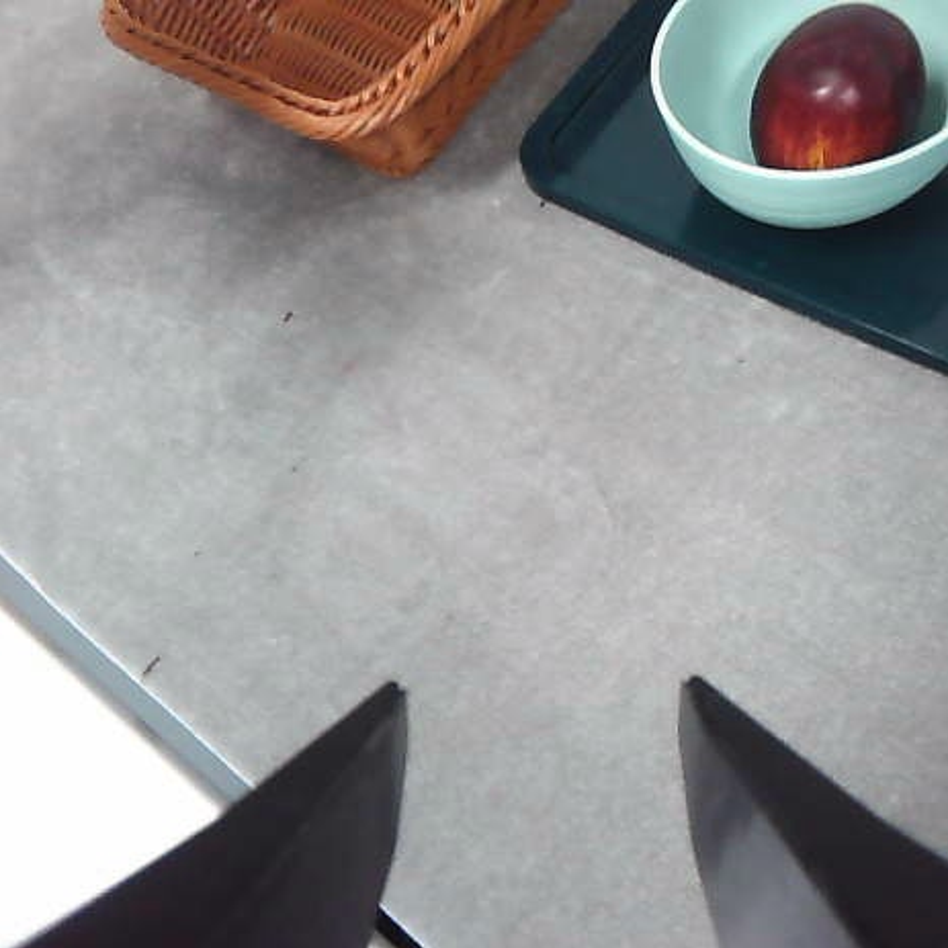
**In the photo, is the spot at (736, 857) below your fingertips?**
yes

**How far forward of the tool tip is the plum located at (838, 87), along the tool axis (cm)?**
around 23.9cm

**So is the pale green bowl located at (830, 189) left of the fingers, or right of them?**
right

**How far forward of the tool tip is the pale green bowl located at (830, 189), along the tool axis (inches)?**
around 8.4in

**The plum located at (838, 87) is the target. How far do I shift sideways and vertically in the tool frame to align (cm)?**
right: 10.1cm, then up: 8.5cm

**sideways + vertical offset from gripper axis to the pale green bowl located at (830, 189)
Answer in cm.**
right: 9.5cm, then up: 5.4cm

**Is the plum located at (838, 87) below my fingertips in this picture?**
no

